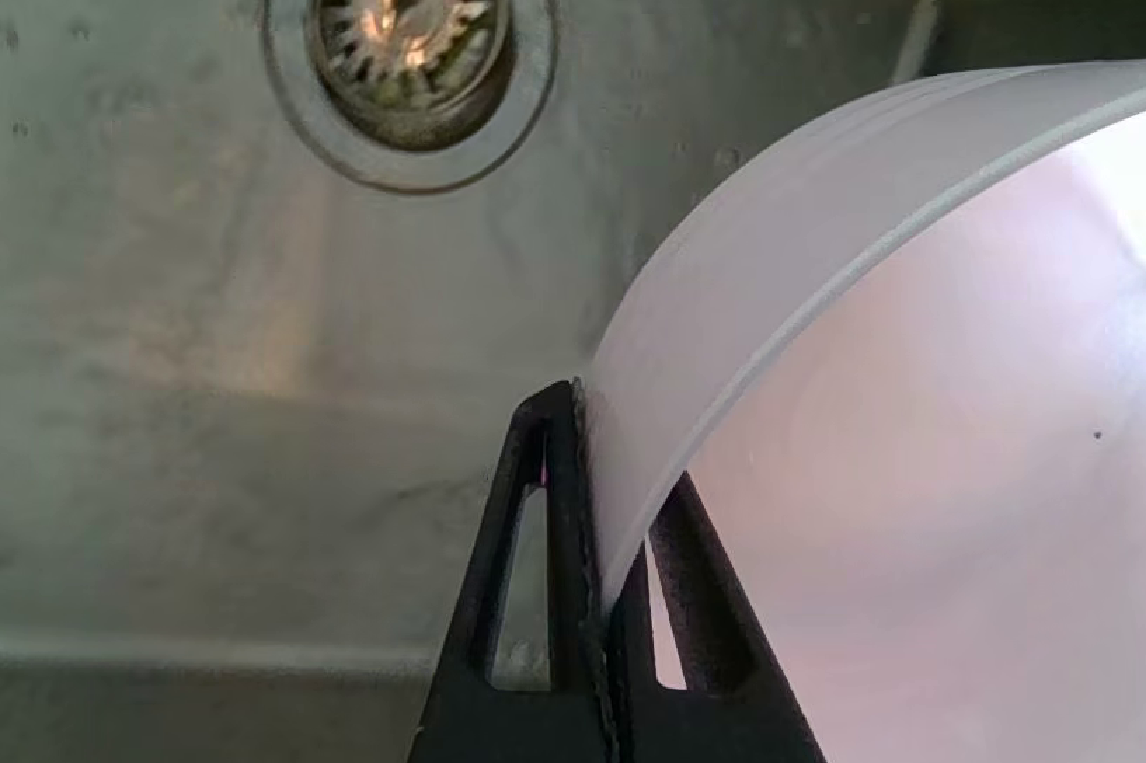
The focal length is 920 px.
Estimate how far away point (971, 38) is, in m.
0.403
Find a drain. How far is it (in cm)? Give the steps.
Location: (410, 23)
Opposite edges: (270, 66), (551, 66)
Apparent span = 551 - 270 = 281 px
True span ~ 11.4 cm
Distance = focal length * true span / apparent span = 920 * 11.4 / 281 = 37.3 cm
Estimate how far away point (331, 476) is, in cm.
38.3
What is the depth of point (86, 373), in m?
0.339
